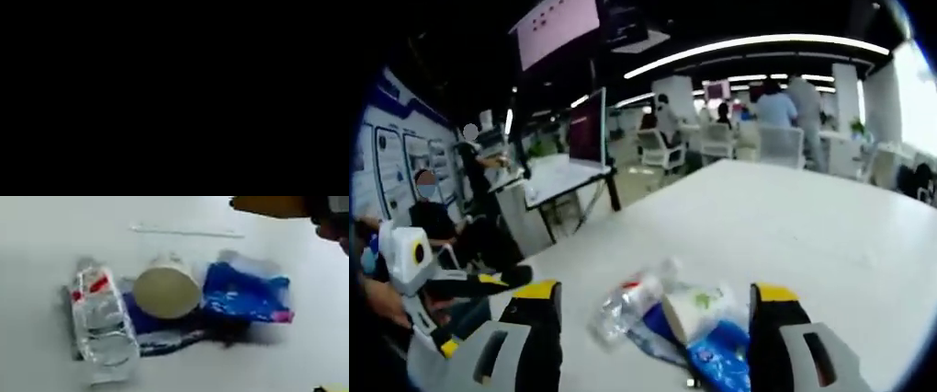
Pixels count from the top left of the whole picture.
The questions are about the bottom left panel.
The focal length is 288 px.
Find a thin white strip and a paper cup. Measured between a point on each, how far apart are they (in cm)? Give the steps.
Thin white strip: pixel (176, 229), depth ≈ 64.7 cm
Paper cup: pixel (166, 291), depth ≈ 32.3 cm
Difference across the image ≈ 13.1 cm
Depth difference = 64.7 - 32.3 = 32.4 cm
Distance = √(difference across the image² + depth difference²) = √(13.1² + 32.4²) = 34.9 cm
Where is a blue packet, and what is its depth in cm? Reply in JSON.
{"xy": [248, 294], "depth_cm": 36.5}
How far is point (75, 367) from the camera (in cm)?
26.9
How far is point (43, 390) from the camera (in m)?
0.237
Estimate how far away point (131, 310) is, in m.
0.345
